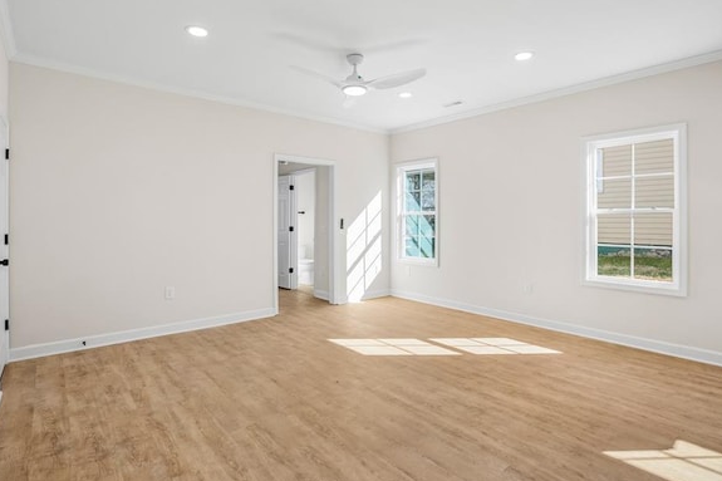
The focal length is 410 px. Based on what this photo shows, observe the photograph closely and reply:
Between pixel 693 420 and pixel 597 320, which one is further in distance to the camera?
pixel 597 320

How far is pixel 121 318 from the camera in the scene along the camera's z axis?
4302 millimetres

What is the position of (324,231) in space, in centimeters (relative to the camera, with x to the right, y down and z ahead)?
(-60, -15, 671)

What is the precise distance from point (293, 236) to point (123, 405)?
5.05m

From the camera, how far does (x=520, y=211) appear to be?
5.22 m

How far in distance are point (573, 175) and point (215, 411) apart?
14.2 feet

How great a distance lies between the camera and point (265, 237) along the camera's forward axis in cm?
542

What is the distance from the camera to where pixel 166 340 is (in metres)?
4.36

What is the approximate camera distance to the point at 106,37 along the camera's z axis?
3.33m

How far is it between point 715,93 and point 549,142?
1530mm

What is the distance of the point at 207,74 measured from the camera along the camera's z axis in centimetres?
421

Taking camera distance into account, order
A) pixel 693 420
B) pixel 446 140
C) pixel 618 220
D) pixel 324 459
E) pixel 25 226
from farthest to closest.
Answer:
pixel 446 140
pixel 618 220
pixel 25 226
pixel 693 420
pixel 324 459

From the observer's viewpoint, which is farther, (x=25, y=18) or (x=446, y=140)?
(x=446, y=140)

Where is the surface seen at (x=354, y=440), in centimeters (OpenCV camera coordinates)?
(-4, 117, 242)

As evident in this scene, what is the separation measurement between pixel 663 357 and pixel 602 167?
207 cm

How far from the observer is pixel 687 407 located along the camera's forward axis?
2886 mm

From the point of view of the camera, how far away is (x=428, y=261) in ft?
21.0

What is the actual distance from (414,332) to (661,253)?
271 cm

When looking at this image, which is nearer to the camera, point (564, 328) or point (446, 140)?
point (564, 328)

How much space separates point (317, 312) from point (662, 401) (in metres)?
3.95

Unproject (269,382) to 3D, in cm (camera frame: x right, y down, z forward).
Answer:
(-73, 113, 327)

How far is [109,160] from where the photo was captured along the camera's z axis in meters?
4.19

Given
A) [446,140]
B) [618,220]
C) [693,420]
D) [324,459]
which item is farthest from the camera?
[446,140]
